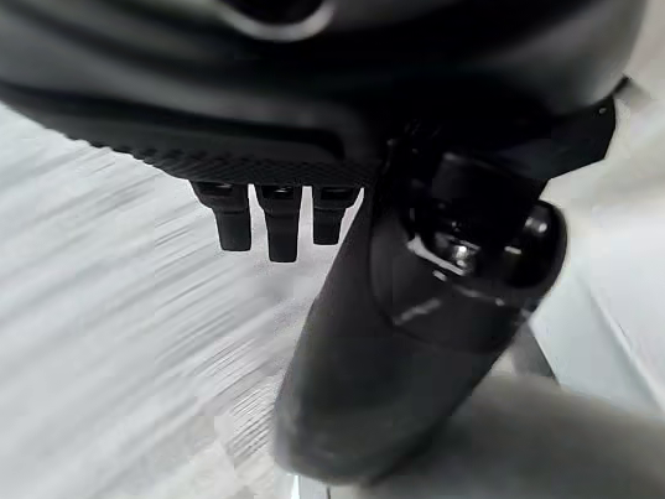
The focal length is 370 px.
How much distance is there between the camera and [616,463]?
90mm

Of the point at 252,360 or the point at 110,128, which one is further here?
the point at 252,360

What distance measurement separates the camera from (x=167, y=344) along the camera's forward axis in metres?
0.57

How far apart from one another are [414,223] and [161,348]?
23.40 inches

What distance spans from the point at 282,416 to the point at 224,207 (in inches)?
2.78

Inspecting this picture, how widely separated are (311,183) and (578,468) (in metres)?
0.09

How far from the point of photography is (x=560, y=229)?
0.249 ft

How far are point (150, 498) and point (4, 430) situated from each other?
235 mm

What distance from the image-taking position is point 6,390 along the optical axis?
543mm

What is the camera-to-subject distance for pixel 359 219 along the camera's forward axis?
0.07 m

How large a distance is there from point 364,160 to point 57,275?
0.70m

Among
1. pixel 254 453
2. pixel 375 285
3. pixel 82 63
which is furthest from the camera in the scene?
pixel 254 453

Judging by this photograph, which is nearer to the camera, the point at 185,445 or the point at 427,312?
the point at 427,312

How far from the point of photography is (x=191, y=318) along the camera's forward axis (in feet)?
1.93

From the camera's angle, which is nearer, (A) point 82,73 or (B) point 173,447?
(A) point 82,73

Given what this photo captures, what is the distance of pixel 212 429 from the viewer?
1.742 feet

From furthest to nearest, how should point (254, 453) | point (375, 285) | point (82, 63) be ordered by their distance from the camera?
1. point (254, 453)
2. point (375, 285)
3. point (82, 63)

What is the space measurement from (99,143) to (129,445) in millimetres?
591

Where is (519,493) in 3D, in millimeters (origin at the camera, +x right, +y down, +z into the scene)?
(42, 55, 84)

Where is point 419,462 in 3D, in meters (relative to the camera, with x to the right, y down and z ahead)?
(0.020, 0.048, 0.085)

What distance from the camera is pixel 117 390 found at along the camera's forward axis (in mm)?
546

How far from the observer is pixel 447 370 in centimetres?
6.9

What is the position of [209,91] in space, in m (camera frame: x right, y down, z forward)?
(-0.018, -0.023, 0.056)
